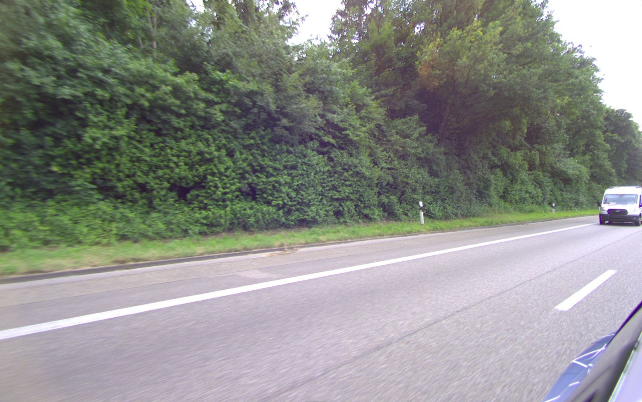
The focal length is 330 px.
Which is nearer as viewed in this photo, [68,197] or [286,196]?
[68,197]

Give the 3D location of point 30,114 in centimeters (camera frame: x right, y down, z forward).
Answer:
(-725, -201, 840)

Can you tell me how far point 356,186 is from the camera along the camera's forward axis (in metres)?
15.2

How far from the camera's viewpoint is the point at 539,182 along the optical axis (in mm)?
33566

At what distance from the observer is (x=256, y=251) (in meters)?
9.00

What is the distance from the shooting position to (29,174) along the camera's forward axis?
27.3ft

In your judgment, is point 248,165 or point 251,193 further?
point 251,193

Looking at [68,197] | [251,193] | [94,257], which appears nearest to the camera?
[94,257]

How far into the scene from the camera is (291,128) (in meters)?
13.1

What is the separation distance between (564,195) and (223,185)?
41394 mm

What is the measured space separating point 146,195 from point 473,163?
76.2ft

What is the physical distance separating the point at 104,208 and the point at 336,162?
8743 millimetres

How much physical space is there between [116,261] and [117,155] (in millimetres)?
3643

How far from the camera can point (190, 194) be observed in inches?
422

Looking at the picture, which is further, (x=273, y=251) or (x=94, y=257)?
(x=273, y=251)

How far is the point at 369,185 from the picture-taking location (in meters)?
17.5

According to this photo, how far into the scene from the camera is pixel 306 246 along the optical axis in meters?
10.1

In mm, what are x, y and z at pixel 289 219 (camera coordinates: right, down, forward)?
(-1048, 824, 12645)

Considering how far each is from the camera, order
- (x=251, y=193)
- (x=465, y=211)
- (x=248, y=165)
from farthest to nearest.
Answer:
1. (x=465, y=211)
2. (x=251, y=193)
3. (x=248, y=165)

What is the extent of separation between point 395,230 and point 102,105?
35.2ft

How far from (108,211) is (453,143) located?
21.8 metres

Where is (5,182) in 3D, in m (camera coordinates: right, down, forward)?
(-7.74, -0.35, 8.26)

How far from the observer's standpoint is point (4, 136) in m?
8.31
